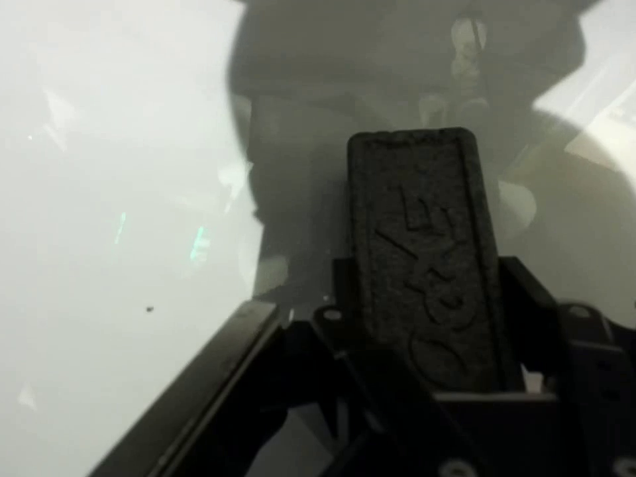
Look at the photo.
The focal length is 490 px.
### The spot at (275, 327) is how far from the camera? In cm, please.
12 centimeters

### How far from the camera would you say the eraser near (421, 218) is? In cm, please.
16 centimeters

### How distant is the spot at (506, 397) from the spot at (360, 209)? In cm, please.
8 centimeters

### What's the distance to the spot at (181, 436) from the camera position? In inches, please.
3 inches

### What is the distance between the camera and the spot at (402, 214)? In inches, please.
6 inches

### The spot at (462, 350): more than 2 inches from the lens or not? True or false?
true

